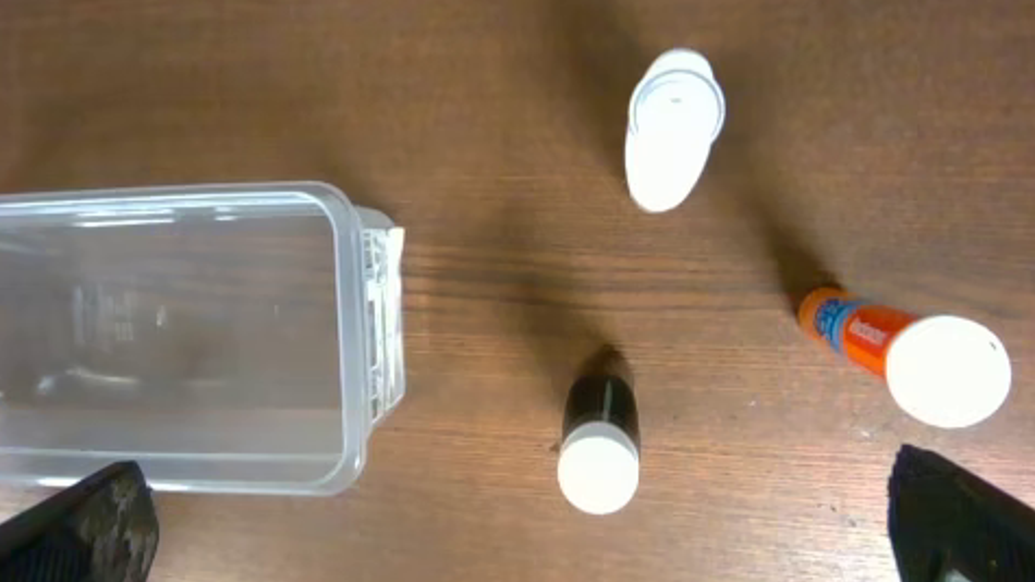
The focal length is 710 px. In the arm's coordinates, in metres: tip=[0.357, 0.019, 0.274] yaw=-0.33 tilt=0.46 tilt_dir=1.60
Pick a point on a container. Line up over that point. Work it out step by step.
Container: at (51, 334)
Where the gripper would land: (585, 307)
Gap right in the image ≈ -0.326 m
Gap up in the image ≈ -0.025 m
Image right, in the arm's axes = (cos(yaw), sin(yaw)) = (cos(-0.33), sin(-0.33)) = (0.946, -0.324)
Image up, in the arm's axes = (-sin(yaw), cos(yaw)) = (0.324, 0.946)
Move = gap right * image right + gap up * image up = -0.326 * (0.946, -0.324) + (-0.025) * (0.324, 0.946) = (-0.316, 0.082) m
New position = tip + move = (0.357, 0.019) + (-0.316, 0.082) = (0.041, 0.101) m
Distance to move = sqrt((-0.316)^2 + 0.082^2) = 0.326 m
Lined up already (within 0.02 m)? 0.326 >= 0.02, so no
